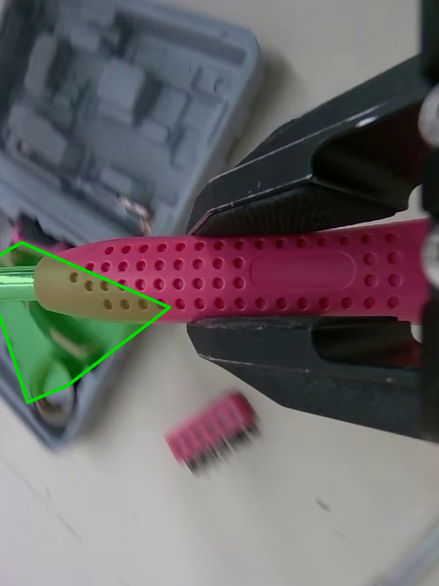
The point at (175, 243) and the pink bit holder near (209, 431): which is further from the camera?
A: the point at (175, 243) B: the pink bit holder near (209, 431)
B
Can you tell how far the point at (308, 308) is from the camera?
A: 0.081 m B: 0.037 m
A
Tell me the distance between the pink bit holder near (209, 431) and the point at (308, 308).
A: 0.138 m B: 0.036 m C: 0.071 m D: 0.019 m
A
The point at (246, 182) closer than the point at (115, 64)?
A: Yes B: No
A
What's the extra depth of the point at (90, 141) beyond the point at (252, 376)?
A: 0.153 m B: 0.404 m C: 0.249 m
A
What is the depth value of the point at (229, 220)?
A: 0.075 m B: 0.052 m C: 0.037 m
A
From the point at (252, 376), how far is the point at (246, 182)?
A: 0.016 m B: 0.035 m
B
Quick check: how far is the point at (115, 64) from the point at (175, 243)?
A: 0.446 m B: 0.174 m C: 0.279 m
B
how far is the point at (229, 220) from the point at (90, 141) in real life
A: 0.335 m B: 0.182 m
B
